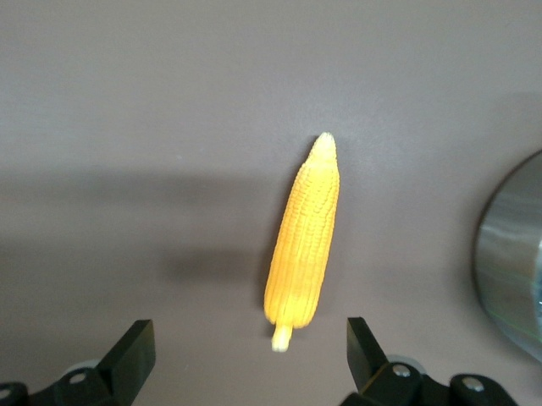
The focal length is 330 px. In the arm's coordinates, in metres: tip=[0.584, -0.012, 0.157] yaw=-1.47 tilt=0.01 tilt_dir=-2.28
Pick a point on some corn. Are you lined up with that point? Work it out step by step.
Corn: pixel (303, 241)
Going straight down, the gripper lands at: (259, 247)
Error right in the picture ≈ 0.038 m
Error up in the picture ≈ 0.015 m
Picture right, in the arm's axes = (cos(yaw), sin(yaw)) = (cos(-1.47), sin(-1.47)) = (0.101, -0.995)
Picture up, in the arm's axes = (-sin(yaw), cos(yaw)) = (0.995, 0.101)
Move = error right · picture right + error up · picture up = 0.038 · (0.101, -0.995) + 0.015 · (0.995, 0.101) = (0.019, -0.036) m
New position = tip + move = (0.584, -0.012) + (0.019, -0.036) = (0.603, -0.048) m
Length of the move = √(0.019² + (-0.036)²) = 0.041 m
Lined up (within 0.02 m)? 0.041 ≥ 0.02, so no
